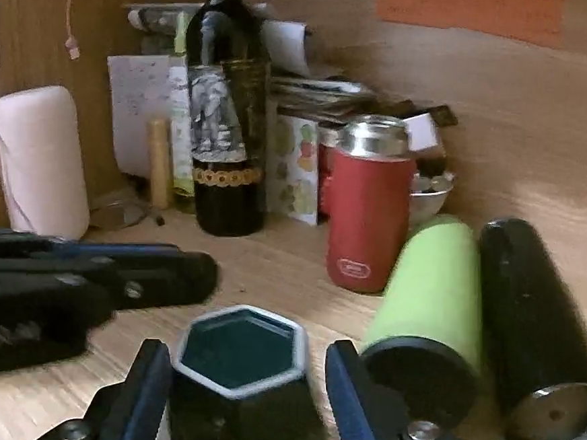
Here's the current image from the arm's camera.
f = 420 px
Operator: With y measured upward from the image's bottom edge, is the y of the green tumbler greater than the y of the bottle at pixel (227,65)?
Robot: No.
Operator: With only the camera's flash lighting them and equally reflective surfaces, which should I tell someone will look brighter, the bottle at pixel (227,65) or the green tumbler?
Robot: The green tumbler.
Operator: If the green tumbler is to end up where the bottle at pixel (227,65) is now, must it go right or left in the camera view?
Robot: Left.
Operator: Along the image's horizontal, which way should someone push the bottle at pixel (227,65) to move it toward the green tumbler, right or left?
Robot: Right.
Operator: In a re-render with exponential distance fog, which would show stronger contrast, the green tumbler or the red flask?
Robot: The green tumbler.
